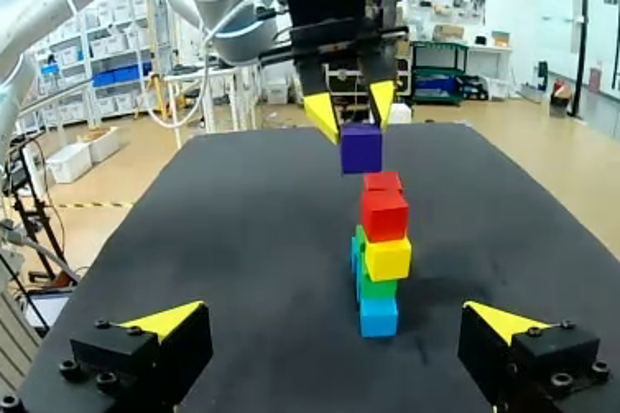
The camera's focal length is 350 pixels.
**A caption banner slides in from one edge of the photo. From which edge, bottom or top, must it come to cover the yellow cube at (387,259) before the purple cube at (360,139)? Return JSON.**
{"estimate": "bottom"}

**If the screen darkens row by row starting at the bottom, which of the purple cube at (360,139) or the red cube at (387,213) goes dark first? Return JSON.**
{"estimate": "the red cube"}

